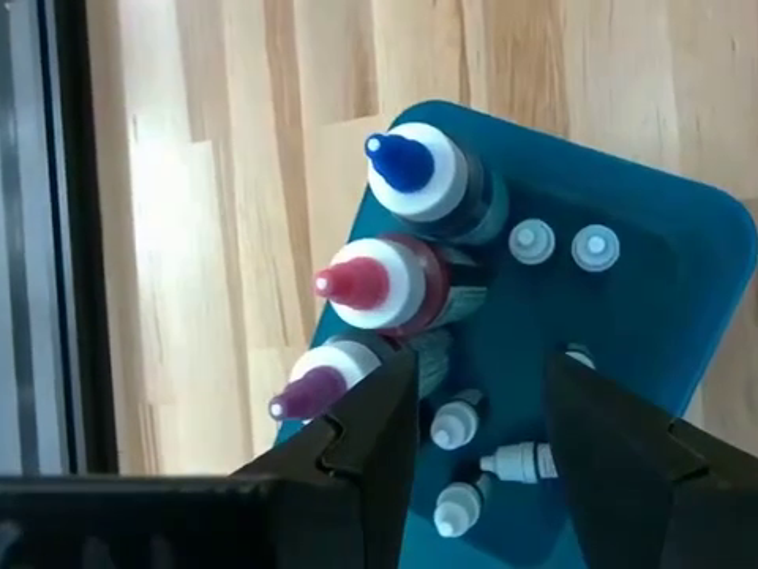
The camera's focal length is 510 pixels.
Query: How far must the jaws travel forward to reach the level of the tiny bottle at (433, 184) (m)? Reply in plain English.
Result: The tiny bottle at (433, 184) lies ahead of the gripper tips, along the gripper axis, by 0.049 m.
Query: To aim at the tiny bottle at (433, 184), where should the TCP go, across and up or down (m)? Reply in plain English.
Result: You point straight at the tiny bottle at (433, 184) after moving 0.013 m to the left and 0.034 m up.
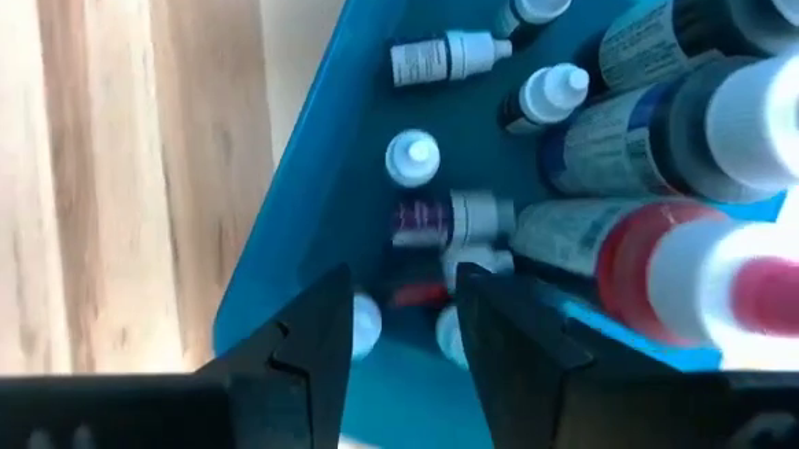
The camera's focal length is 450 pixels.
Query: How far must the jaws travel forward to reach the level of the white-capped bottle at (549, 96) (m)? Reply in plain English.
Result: The white-capped bottle at (549, 96) lies ahead of the gripper tips, along the gripper axis, by 0.048 m.
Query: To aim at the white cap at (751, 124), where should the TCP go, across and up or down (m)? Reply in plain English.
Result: You point straight at the white cap at (751, 124) after moving 0.068 m to the right and 0.039 m up.
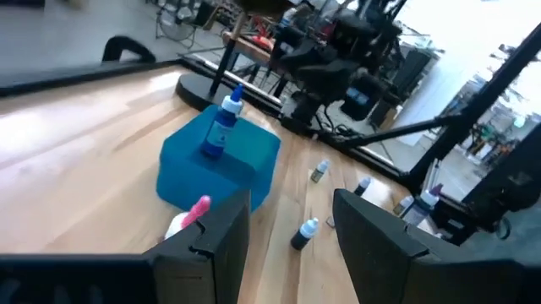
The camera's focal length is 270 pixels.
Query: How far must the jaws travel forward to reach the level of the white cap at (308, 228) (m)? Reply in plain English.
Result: The white cap at (308, 228) lies ahead of the gripper tips, along the gripper axis, by 0.189 m.
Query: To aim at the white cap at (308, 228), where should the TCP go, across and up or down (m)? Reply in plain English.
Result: You point straight at the white cap at (308, 228) after moving 0.034 m to the right and 0.145 m down.
